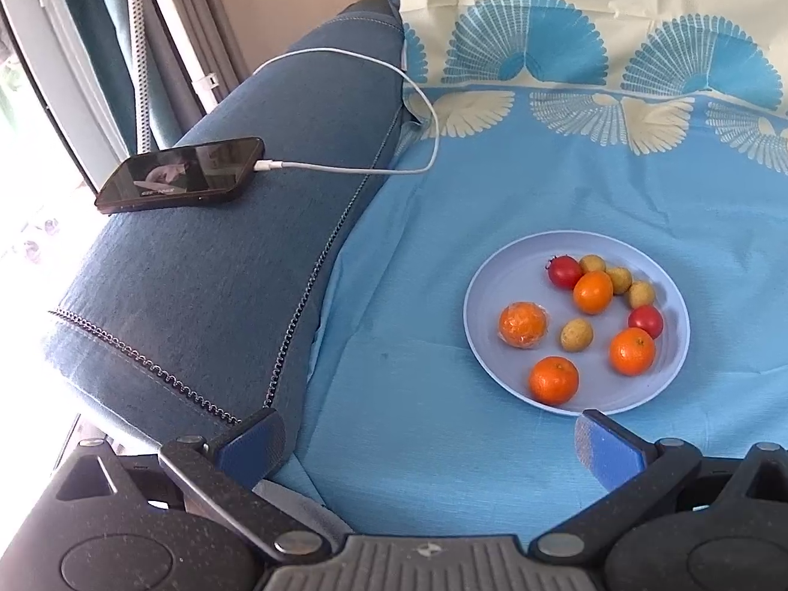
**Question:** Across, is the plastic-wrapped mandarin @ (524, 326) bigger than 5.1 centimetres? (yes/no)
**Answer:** no

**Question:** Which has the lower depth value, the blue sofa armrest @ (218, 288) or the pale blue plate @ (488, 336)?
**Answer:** the blue sofa armrest

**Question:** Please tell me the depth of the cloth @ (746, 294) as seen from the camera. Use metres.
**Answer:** 0.365 metres

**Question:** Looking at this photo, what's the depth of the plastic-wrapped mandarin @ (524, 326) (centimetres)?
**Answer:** 34.9 centimetres

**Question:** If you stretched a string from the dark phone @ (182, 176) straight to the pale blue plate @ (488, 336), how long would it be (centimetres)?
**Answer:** 29.0 centimetres

